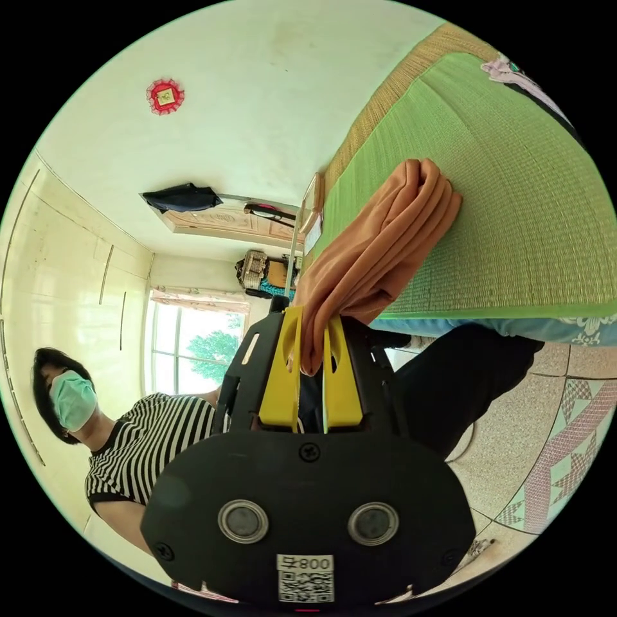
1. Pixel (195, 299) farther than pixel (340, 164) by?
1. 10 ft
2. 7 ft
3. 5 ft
2
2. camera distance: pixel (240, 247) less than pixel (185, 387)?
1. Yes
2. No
1
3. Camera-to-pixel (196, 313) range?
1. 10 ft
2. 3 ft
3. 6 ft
1
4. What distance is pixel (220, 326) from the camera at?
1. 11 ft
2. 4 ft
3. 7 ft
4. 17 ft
1
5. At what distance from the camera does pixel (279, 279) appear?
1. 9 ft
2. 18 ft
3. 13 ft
1
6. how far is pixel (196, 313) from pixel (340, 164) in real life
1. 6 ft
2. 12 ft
2
